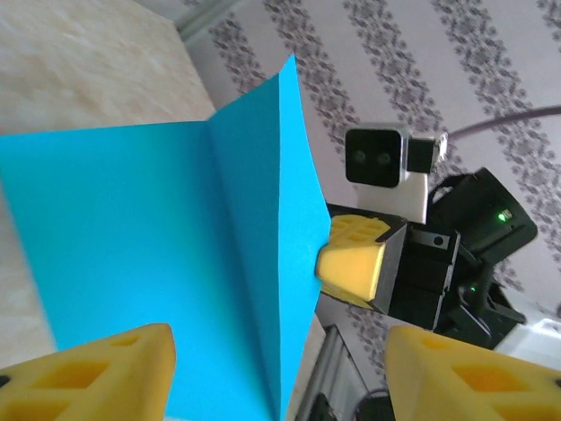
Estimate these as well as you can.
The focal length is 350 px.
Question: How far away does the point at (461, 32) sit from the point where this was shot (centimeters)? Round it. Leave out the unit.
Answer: 63

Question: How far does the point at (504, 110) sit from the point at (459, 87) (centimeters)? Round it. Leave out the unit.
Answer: 9

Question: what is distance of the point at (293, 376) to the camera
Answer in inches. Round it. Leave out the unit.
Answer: 8

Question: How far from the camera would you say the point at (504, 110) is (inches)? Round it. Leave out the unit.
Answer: 25

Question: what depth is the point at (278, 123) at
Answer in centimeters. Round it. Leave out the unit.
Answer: 13

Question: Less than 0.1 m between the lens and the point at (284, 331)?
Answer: no

